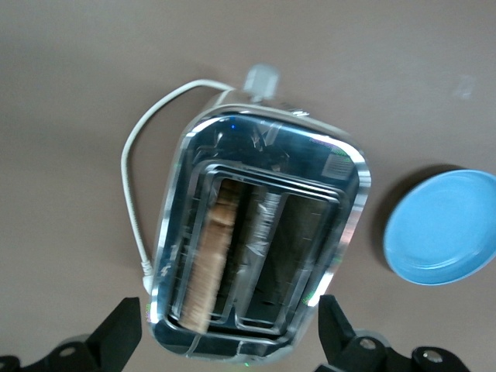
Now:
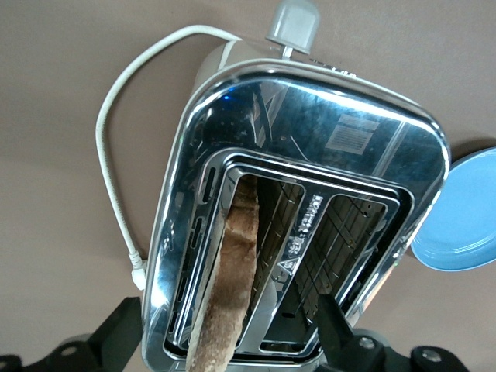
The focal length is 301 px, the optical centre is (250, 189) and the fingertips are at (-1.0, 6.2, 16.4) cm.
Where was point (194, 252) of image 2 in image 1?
[189, 237]
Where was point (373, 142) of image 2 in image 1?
[311, 156]
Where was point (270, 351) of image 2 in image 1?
[249, 326]
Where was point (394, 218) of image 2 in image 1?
[335, 213]
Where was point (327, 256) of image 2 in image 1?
[295, 250]
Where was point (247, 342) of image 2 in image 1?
[231, 319]
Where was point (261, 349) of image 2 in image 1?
[242, 325]
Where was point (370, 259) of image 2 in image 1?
[321, 247]
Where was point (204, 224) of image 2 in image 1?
[197, 216]
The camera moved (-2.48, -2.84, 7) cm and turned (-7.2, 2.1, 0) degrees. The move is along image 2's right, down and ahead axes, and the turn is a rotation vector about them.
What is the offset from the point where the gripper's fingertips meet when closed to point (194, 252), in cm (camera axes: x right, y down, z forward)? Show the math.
Match in image 1: (189, 237)
Lens distortion: small
Without the rotation = (189, 237) rotated by (7.2, -2.1, 0) degrees = (178, 199)
Shift in y = 199 − 252 = -53 px
Pixels from centre = 199 − 189 = 10 px
Depth = (focal length × move down − pixels from centre × move ahead) ÷ shift = (301 × (-2.84) − 10 × 7) ÷ (-53) = (-854.84 − 70) ÷ (-53) = -924.84 ÷ (-53) = 17.4 cm
Right of the camera = (x − centre x) × depth ÷ focal length = (194 − 250) × 17.4 ÷ 301 = -3.2 cm
Down from the camera = (y − centre y) × depth ÷ focal length = (252 − 189) × 17.4 ÷ 301 = 3.6 cm
Offset = (right, down, depth) − fingertips = (-3.2, 3.6, 17.4) − (-1.0, 6.2, 16.4) = (-2.2, -2.6, 1.0) cm
Between the fingers? no
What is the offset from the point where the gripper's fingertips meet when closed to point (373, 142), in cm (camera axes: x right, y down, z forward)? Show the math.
Match in image 1: (311, 156)
Lens distortion: small
Without the rotation = (311, 156) rotated by (7.2, -2.1, 0) degrees = (301, 117)
Shift in x = 301 − 373 = -72 px
Pixels from centre = 301 − 250 = 51 px
Depth = (focal length × move right − pixels from centre × move ahead) ÷ shift = (301 × (-2.48) − 51 × 7) ÷ (-72) = (-746.48 − 357) ÷ (-72) = -1103.48 ÷ (-72) = 15.3 cm
Right of the camera = (x − centre x) × depth ÷ focal length = (373 − 250) × 15.3 ÷ 301 = 6.3 cm
Down from the camera = (y − centre y) × depth ÷ focal length = (142 − 189) × 15.3 ÷ 301 = -2.4 cm
Offset = (right, down, depth) − fingertips = (6.3, -2.4, 15.3) − (-1.0, 6.2, 16.4) = (7.3, -8.6, -1.1) cm
Between the fingers? no
